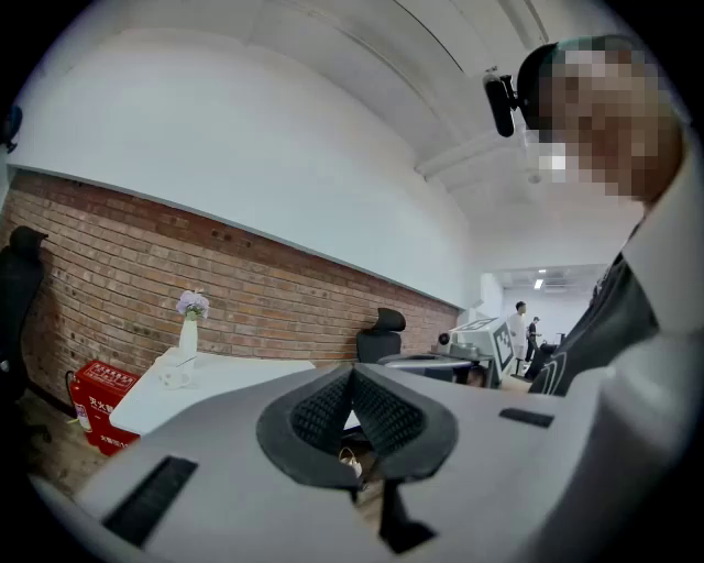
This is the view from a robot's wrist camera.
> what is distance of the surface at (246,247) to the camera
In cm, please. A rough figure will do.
83 centimeters
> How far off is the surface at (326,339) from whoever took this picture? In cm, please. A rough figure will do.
111 centimeters
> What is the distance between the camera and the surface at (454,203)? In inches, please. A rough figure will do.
92 inches
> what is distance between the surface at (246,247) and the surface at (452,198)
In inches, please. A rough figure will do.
113 inches
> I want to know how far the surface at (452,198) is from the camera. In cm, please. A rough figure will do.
228 centimeters
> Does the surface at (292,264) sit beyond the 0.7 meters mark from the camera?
yes
